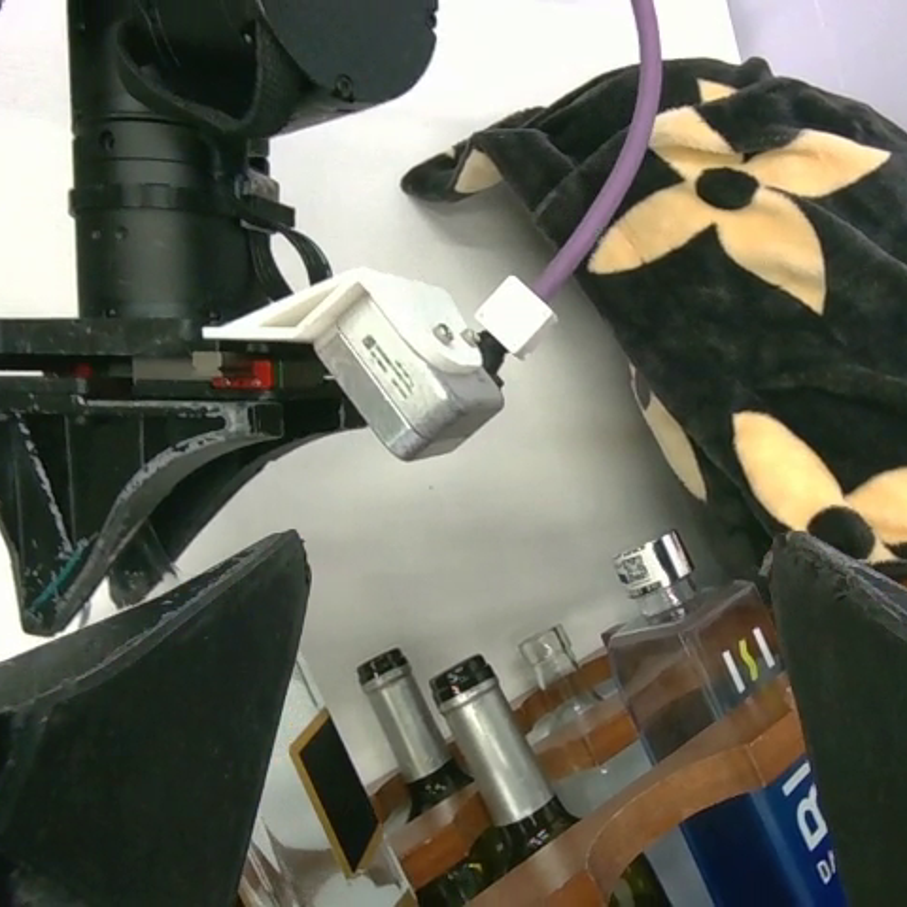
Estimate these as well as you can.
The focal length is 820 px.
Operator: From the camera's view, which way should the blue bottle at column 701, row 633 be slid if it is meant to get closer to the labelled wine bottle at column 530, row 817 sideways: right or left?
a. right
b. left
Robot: b
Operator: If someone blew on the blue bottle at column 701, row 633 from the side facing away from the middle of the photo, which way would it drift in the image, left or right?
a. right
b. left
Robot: b
